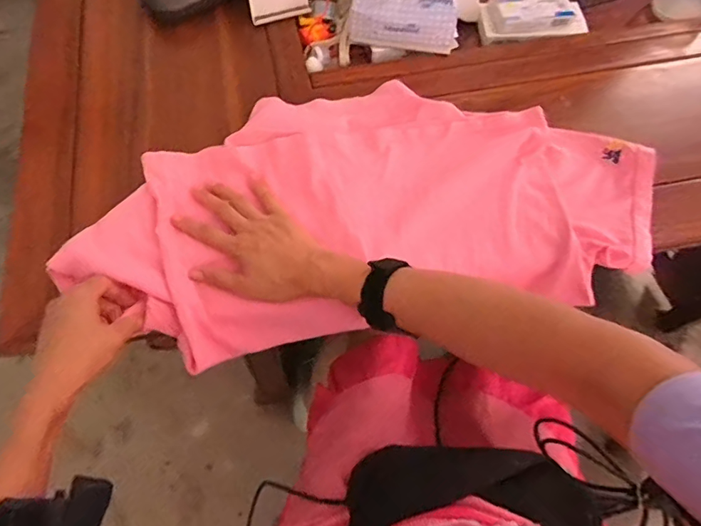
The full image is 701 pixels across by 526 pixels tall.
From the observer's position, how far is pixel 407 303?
0.419 meters

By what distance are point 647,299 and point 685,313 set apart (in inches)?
4.02

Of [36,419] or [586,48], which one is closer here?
[36,419]

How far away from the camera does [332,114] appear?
1.925 ft

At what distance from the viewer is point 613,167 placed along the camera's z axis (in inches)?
24.17

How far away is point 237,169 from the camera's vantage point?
21.62 inches

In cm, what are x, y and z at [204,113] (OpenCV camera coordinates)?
(-18.9, -19.3, 59.5)

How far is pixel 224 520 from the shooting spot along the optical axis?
109.8 cm

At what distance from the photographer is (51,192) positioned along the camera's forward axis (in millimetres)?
528

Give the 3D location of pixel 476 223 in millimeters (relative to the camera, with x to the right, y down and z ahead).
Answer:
(139, -46, 565)

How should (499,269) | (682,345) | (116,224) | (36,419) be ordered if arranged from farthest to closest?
(682,345), (499,269), (116,224), (36,419)

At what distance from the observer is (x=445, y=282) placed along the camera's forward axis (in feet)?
1.326

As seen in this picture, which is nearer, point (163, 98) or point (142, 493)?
point (163, 98)

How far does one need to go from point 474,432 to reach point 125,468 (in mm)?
887

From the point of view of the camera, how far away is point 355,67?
66.6 centimetres

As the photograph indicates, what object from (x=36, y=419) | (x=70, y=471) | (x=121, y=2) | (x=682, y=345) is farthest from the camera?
(x=682, y=345)

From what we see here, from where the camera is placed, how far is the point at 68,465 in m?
1.127

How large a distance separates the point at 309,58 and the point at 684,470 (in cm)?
59.0

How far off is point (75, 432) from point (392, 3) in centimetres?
118.2

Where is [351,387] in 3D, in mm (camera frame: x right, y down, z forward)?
(-2, 167, 674)

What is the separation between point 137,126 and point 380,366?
0.455 m

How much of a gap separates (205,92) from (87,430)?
96.2 cm
